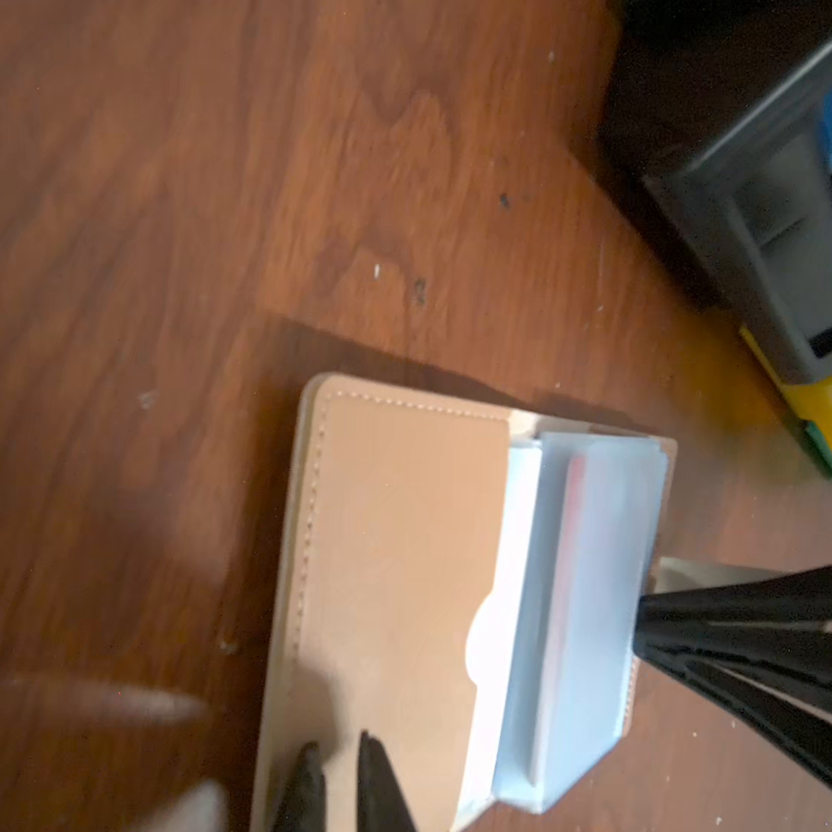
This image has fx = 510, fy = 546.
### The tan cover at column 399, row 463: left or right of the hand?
right

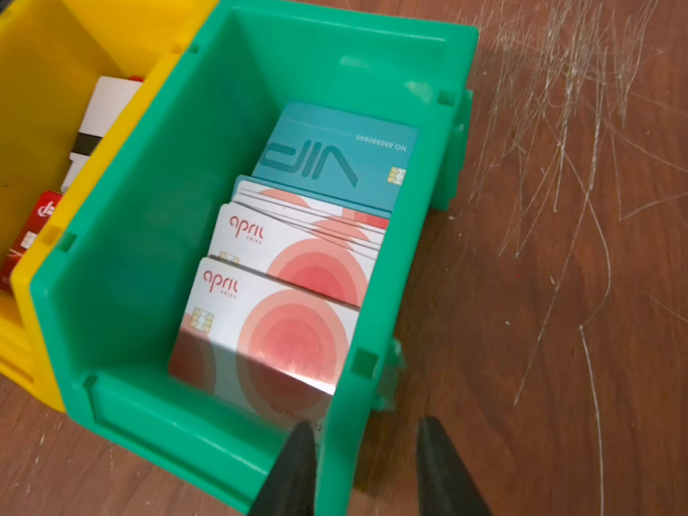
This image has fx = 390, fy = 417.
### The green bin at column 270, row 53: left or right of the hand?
left

